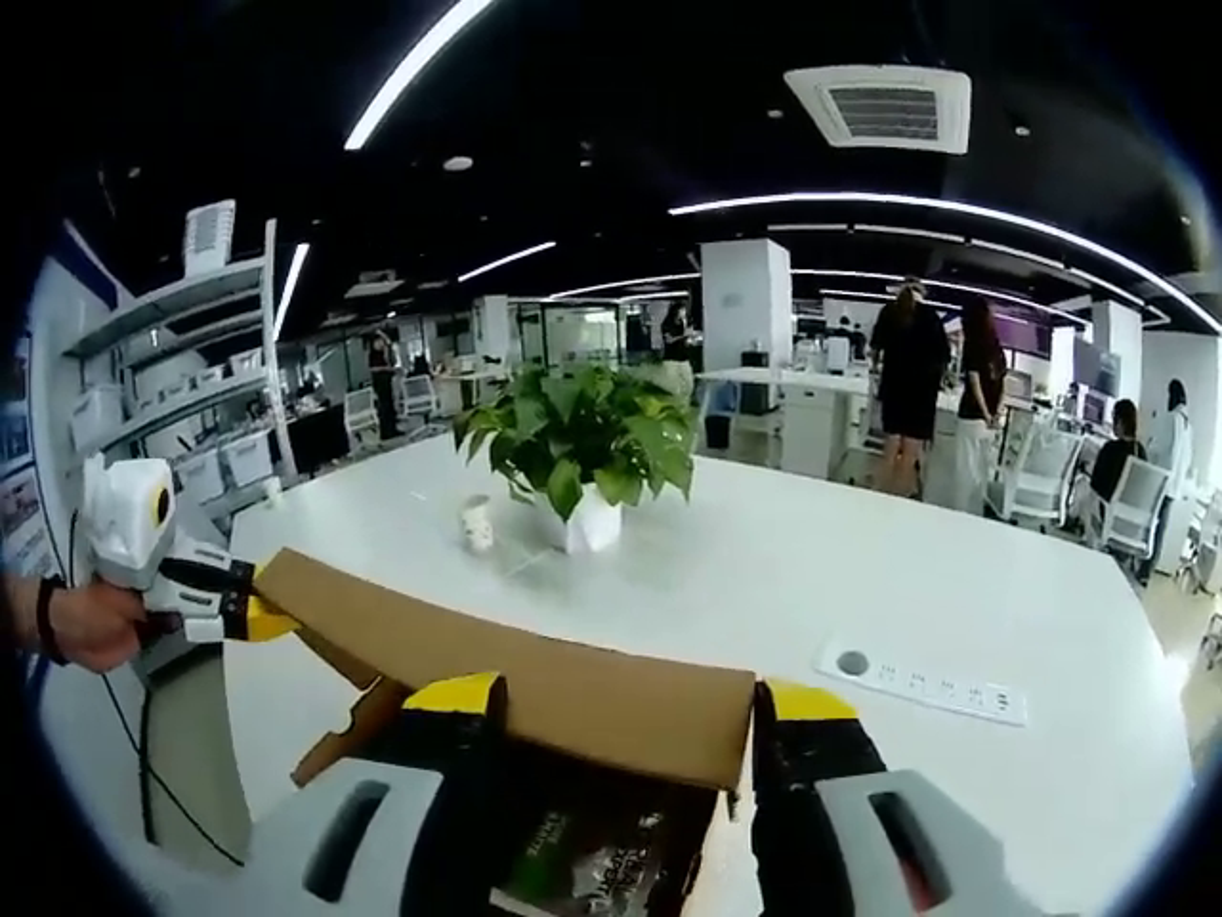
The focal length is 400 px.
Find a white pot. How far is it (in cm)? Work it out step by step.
Position in the image: (592, 530)
Opposite edges: (545, 528), (621, 510)
Span in the image = sqrt((621 - 545)^2 + (528 - 510)^2) = 78 px
Real span ≈ 13.1 cm
Distance = focal length * real span / span in the image = 400 * 13.1 / 78 = 67.2 cm
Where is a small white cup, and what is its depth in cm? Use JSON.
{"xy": [478, 524], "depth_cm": 66.5}
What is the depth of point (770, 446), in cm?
391.9
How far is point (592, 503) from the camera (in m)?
0.628
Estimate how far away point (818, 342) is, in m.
4.831
